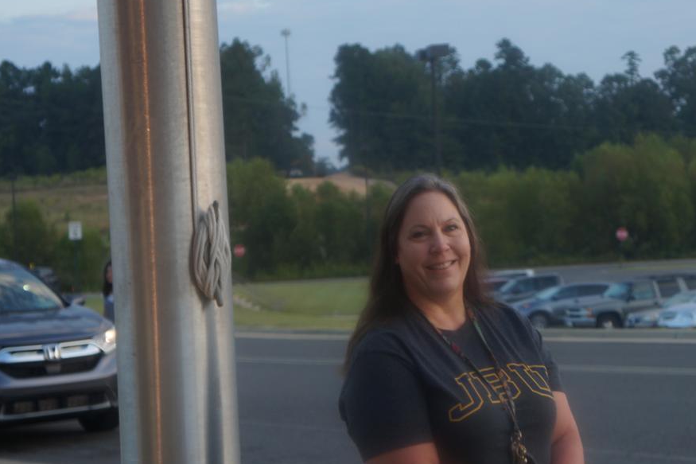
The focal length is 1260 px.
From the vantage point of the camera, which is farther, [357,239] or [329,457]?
[357,239]

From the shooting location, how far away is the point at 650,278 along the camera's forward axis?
34805mm

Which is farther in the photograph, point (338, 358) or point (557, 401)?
point (338, 358)

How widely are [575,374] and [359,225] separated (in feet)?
214

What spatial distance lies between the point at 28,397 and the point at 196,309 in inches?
321

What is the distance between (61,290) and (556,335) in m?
40.8

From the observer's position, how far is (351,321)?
1149 inches

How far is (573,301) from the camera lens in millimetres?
32998

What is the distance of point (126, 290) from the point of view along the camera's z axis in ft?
10.6

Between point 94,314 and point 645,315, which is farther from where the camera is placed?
point 645,315

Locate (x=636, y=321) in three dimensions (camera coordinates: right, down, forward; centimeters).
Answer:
(736, 230, 3190)

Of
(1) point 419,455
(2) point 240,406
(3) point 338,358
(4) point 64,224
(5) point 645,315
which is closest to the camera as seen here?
(1) point 419,455

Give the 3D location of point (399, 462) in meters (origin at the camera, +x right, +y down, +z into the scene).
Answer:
(0.12, 0.51, 2.83)

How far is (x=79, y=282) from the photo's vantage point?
66.7 metres

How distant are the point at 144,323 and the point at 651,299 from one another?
102 ft

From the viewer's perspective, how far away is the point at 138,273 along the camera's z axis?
10.5 ft

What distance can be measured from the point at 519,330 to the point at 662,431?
7.93 meters

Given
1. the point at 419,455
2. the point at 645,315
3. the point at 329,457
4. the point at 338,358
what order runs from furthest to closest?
the point at 645,315 > the point at 338,358 > the point at 329,457 > the point at 419,455

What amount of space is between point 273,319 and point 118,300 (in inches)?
1195

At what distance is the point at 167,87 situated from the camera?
125 inches

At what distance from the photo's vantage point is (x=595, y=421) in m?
11.4

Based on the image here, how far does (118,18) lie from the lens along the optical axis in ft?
10.5

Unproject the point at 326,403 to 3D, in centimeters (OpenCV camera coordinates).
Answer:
(-23, 184, 1374)
